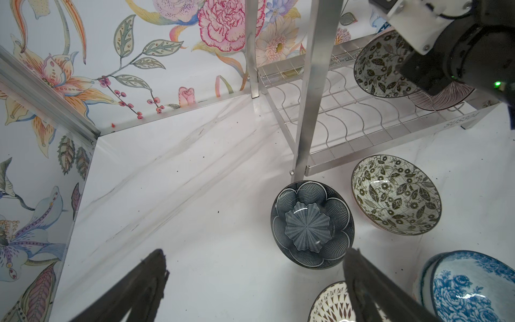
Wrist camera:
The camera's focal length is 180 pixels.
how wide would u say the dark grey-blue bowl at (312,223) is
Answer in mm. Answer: About 114 mm.
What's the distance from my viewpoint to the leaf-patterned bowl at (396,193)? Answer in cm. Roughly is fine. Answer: About 31 cm.
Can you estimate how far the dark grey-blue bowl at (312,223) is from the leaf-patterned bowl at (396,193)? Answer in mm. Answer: About 152 mm.
